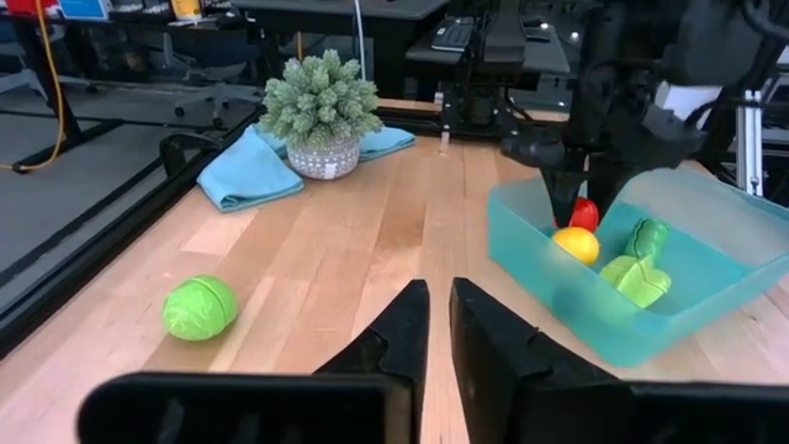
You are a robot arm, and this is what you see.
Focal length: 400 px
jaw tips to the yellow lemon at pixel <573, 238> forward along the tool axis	0.249 m
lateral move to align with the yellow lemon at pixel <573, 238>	right by 0.152 m
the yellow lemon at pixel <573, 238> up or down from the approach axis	down
